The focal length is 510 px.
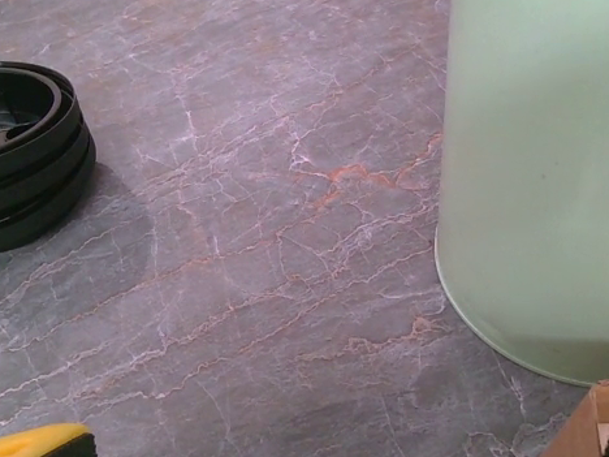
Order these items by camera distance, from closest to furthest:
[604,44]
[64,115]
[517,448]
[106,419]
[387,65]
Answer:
[604,44]
[517,448]
[106,419]
[64,115]
[387,65]

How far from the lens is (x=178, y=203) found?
0.753 ft

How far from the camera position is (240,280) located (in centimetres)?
19.6

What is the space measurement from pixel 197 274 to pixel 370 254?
68 mm

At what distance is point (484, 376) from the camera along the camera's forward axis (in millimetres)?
155

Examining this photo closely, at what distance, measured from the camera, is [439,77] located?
26.0 cm

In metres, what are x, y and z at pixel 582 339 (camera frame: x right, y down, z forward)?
(0.076, 0.030, 0.132)

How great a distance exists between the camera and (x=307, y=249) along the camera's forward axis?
0.201m

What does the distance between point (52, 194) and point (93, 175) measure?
0.038 metres

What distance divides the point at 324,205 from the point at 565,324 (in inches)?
4.34

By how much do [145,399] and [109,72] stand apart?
212 millimetres

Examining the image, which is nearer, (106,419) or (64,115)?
(106,419)

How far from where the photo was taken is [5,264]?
8.74 inches

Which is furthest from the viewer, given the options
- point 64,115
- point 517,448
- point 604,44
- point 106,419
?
point 64,115

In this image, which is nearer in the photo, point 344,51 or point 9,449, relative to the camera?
point 9,449

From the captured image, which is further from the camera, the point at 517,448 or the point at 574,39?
the point at 517,448

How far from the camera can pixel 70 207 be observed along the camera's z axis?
0.226 metres

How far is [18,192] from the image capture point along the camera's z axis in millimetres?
202

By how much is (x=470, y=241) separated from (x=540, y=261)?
0.086 ft

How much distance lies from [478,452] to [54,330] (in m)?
0.156

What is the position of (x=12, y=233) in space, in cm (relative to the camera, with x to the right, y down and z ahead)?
(-11.5, 0.2, 21.0)

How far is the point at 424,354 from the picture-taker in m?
0.163

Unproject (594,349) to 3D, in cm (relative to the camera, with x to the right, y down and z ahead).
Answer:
(8.0, 3.3, 13.3)
